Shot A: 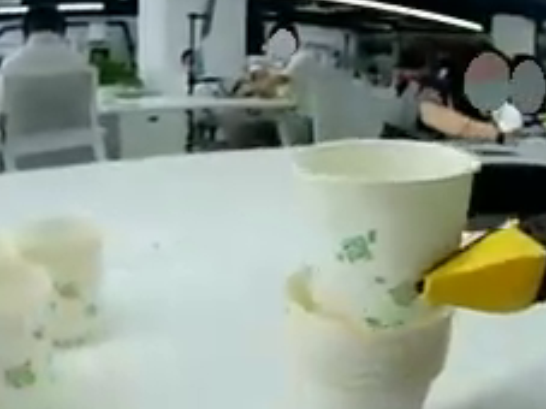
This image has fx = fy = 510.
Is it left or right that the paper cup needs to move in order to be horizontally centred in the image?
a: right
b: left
b
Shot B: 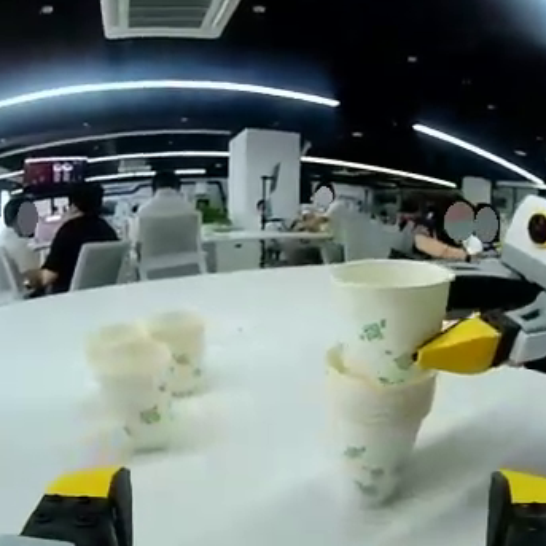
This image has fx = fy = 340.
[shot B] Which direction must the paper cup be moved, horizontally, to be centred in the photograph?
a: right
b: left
b
